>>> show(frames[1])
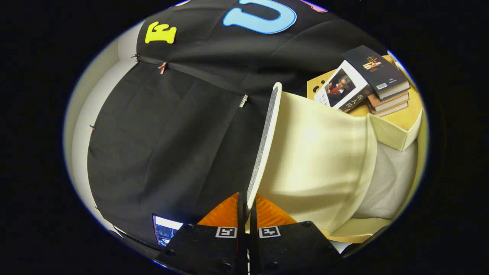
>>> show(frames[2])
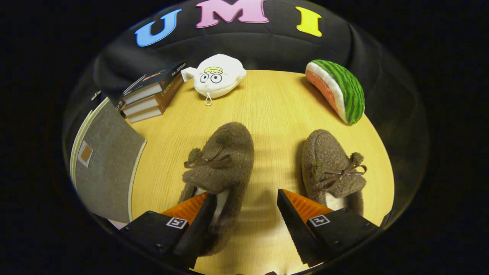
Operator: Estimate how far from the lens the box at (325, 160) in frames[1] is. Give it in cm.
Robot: Measured from the camera, the box at (325, 160) in frames[1] is 17 cm away.
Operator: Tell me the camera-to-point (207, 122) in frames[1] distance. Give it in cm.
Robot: The estimated depth of point (207, 122) in frames[1] from the camera is 74 cm.
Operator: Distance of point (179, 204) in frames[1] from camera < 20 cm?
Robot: no
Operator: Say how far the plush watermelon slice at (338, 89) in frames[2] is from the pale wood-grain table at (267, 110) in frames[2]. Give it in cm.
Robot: The real-world distance between the plush watermelon slice at (338, 89) in frames[2] and the pale wood-grain table at (267, 110) in frames[2] is approximately 21 cm.
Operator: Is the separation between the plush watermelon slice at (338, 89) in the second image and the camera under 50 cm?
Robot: yes
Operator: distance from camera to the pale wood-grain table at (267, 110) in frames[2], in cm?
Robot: The pale wood-grain table at (267, 110) in frames[2] is at a depth of 31 cm.
